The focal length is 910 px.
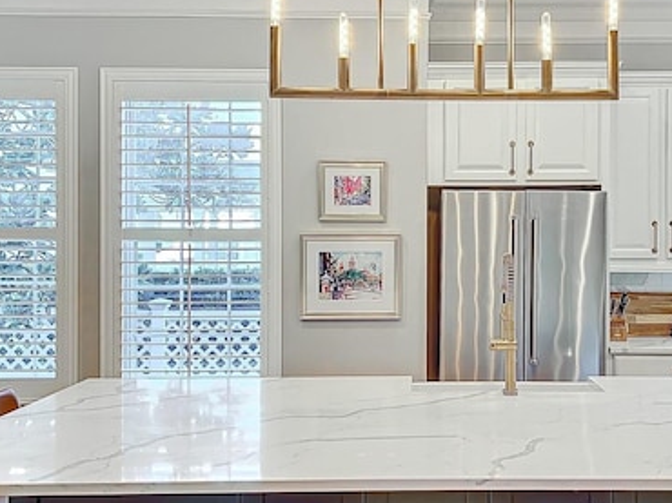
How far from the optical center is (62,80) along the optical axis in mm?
4620

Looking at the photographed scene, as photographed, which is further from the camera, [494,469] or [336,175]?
[336,175]

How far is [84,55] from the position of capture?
462cm

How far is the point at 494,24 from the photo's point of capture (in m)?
4.97

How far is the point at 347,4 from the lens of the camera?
14.6 ft

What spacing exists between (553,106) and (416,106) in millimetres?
690

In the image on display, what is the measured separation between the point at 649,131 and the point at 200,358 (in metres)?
2.55

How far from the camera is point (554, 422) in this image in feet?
8.57

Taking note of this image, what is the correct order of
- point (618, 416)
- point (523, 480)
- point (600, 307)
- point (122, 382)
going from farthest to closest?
point (600, 307) → point (122, 382) → point (618, 416) → point (523, 480)

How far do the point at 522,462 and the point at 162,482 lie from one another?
0.83 meters

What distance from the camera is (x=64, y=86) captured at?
4.62m

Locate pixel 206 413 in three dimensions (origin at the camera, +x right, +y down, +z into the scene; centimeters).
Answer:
(-39, 49, 286)

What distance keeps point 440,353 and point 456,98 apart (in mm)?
1943

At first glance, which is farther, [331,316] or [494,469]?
[331,316]

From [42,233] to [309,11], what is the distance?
170cm

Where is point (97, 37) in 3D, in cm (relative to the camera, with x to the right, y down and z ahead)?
(-116, -105, 462)

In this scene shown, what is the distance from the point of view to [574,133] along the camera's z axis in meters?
4.49

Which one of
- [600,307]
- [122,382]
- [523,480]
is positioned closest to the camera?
[523,480]

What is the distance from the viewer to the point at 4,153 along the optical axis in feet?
15.2

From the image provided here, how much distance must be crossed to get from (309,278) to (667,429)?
229 cm

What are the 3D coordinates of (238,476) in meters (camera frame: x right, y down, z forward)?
(-0.22, 0.51, 2.12)

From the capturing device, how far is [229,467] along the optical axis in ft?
7.23

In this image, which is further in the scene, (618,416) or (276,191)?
(276,191)
